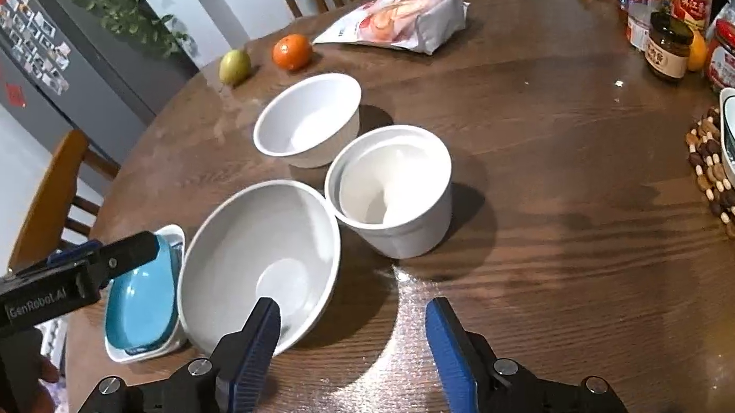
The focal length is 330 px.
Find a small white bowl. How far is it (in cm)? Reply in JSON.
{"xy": [387, 186], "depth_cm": 24.7}
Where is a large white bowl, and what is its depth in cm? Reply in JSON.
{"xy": [273, 241], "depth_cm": 26.5}
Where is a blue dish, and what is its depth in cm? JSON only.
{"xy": [140, 315], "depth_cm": 29.2}
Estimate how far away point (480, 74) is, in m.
0.308
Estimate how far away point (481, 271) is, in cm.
20.9
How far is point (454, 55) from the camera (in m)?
0.340
